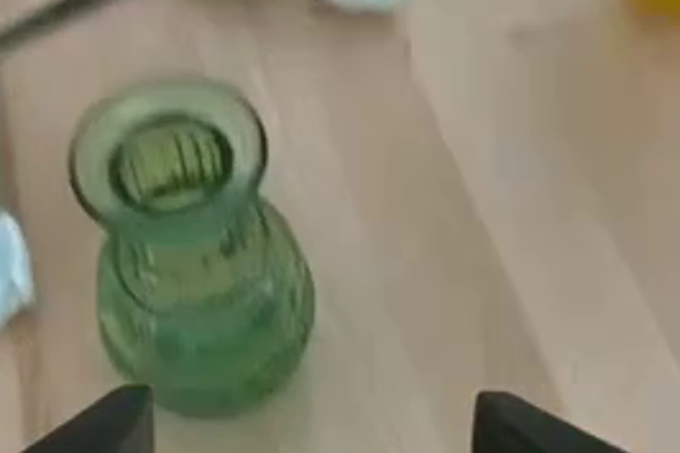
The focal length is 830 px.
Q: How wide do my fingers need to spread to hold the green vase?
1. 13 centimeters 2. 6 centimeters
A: 2.
